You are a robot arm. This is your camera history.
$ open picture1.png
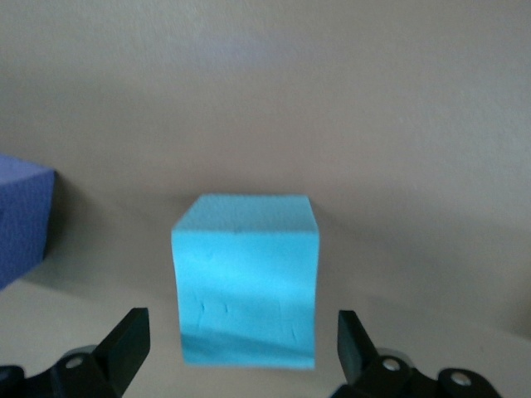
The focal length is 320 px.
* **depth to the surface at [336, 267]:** 7.5 in
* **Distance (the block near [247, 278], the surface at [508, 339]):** 7.3 in
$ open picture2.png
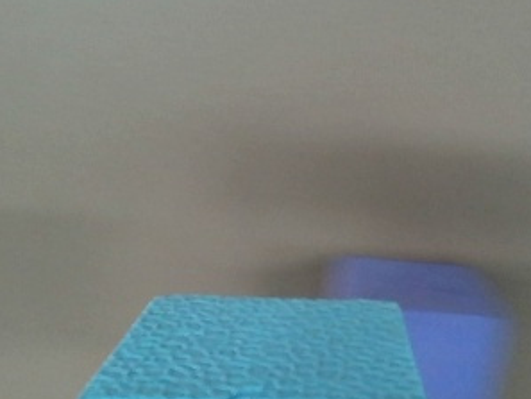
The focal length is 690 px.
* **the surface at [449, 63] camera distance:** 11.9 in
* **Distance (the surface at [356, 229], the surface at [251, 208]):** 2.0 in
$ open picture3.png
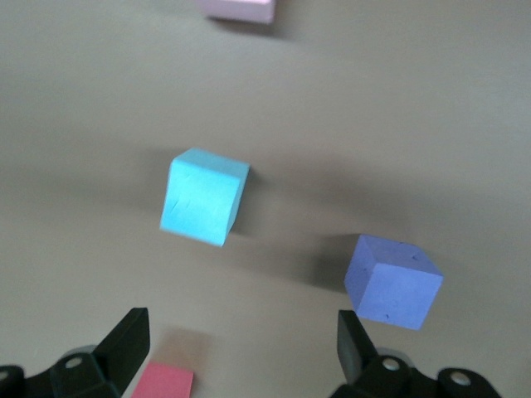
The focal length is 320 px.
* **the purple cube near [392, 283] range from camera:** 11.0 in
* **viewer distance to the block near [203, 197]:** 10.8 in
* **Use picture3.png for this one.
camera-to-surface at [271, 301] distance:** 14.6 in
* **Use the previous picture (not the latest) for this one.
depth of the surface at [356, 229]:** 12.8 in
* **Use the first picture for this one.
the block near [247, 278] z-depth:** 5.0 in
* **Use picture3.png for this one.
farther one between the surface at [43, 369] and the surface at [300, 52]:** The surface at [43, 369]
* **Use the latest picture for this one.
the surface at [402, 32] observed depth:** 10.9 in
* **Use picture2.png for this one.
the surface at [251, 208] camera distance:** 12.9 in
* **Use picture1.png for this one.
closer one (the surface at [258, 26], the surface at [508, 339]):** The surface at [258, 26]
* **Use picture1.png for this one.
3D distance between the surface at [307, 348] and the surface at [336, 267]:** 2.6 in
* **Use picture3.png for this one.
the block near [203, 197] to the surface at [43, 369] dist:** 14.9 in
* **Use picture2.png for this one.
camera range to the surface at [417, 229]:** 12.7 in
